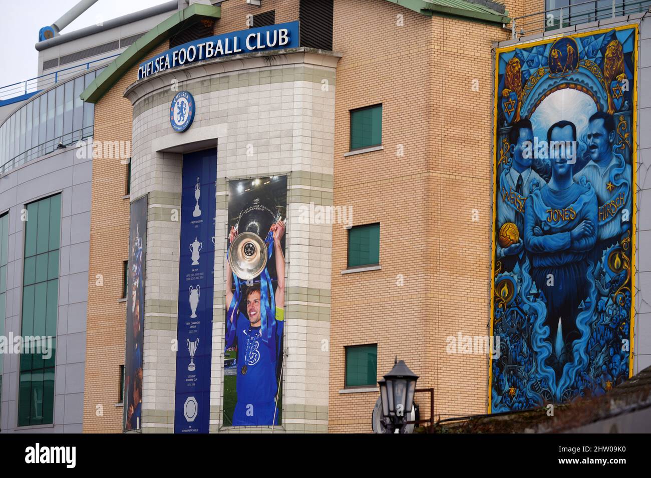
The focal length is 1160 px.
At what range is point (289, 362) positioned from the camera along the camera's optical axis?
121ft

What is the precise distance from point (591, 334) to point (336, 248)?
904 centimetres

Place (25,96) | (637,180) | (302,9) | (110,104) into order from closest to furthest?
(637,180) → (302,9) → (110,104) → (25,96)

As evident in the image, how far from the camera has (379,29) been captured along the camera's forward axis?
3788cm

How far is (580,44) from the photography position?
34750 millimetres

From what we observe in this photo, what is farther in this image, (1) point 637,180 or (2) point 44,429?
(2) point 44,429

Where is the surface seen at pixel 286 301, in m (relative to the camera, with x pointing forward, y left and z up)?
(37.38, 1.25, -2.02)

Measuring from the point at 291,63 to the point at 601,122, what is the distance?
10.6 meters

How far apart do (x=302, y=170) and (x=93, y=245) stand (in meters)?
13.3

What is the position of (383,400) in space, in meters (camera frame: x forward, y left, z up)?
(21.97, -1.10, -3.06)

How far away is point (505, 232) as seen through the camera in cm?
3562

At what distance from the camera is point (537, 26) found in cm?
3762

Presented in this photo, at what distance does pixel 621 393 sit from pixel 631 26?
21569mm

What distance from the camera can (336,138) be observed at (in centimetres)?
3856

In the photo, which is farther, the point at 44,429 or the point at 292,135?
the point at 44,429

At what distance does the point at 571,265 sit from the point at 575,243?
0.64 metres

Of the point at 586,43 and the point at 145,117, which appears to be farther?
the point at 145,117

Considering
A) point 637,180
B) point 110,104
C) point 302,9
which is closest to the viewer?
point 637,180

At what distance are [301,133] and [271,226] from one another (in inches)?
127

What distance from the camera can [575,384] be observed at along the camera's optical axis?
33000 millimetres

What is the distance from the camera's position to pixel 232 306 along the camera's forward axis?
38594 millimetres

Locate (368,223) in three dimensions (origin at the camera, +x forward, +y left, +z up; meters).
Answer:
(37.31, -1.39, 0.49)

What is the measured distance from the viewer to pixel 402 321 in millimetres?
35656
